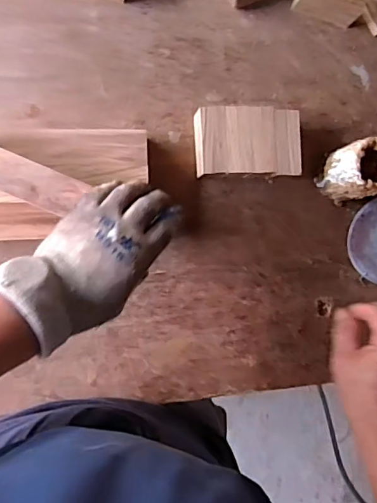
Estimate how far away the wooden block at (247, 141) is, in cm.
60.4
